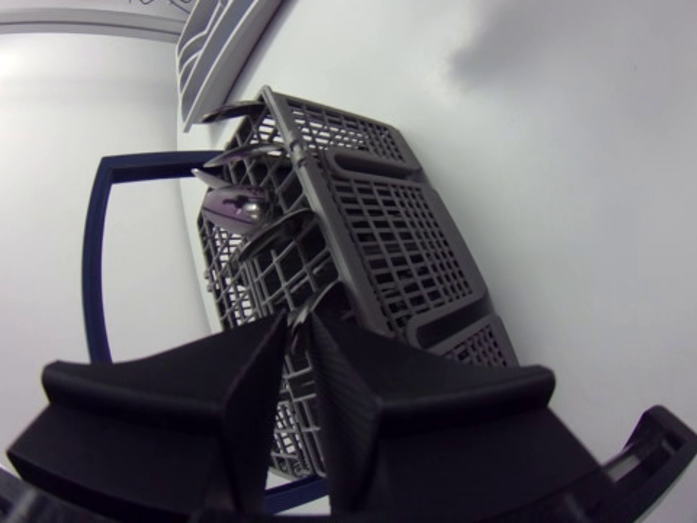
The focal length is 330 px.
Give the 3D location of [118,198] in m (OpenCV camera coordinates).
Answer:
(-0.517, -0.138, 0.602)

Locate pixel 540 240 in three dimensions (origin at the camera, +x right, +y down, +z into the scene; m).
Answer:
(0.119, -0.010, 0.178)

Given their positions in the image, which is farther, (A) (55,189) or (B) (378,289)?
(A) (55,189)

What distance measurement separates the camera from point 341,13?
0.270 metres

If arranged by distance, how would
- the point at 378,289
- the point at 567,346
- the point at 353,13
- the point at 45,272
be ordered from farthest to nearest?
the point at 45,272
the point at 353,13
the point at 567,346
the point at 378,289

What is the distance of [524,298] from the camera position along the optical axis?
7.41 inches

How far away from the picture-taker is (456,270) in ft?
0.619

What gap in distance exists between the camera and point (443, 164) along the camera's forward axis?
0.222 meters

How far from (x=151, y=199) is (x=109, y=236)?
0.475ft

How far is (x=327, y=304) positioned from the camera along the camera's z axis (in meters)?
0.126

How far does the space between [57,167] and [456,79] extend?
0.824 metres

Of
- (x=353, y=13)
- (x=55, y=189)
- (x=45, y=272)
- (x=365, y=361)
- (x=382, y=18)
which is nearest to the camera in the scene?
(x=365, y=361)

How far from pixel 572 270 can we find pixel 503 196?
65 mm

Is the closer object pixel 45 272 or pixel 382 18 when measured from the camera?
pixel 382 18

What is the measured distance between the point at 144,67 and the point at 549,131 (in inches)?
47.75

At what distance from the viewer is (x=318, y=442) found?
152 millimetres

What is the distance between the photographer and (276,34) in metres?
0.359

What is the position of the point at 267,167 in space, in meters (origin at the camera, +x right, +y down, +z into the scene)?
(-0.042, -0.049, 0.164)

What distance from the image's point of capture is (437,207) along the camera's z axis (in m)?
0.215

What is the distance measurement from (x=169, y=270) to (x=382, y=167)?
1.893ft

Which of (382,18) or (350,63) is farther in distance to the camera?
(350,63)

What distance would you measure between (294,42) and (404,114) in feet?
0.671

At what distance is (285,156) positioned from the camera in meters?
0.159
